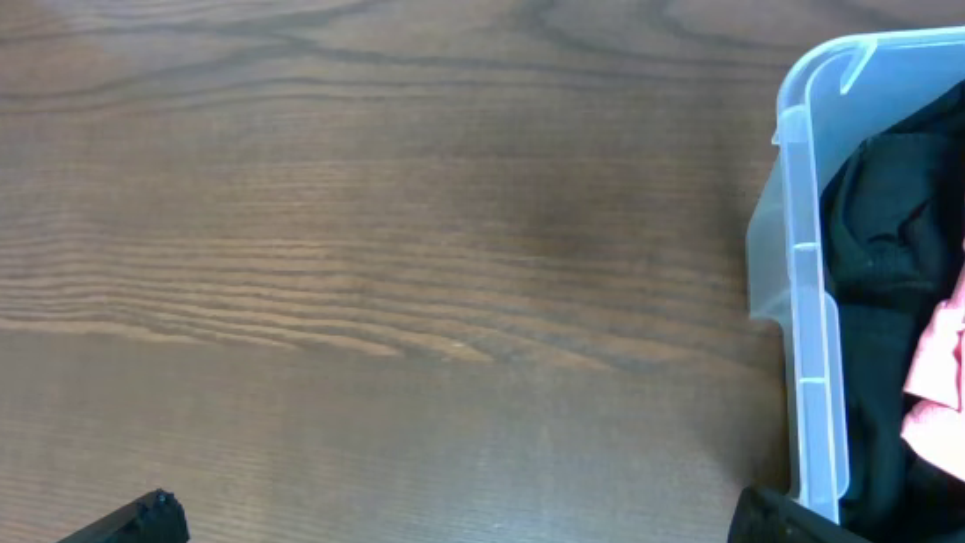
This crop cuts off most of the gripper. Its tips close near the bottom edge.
### Which way, and how far, should the hand shift sideways to be centered on the pink garment at (x=955, y=422)?
Right: 20.5 cm

### How far forward of the tool tip is the pink garment at (x=955, y=422), along the tool axis?
11.5 cm

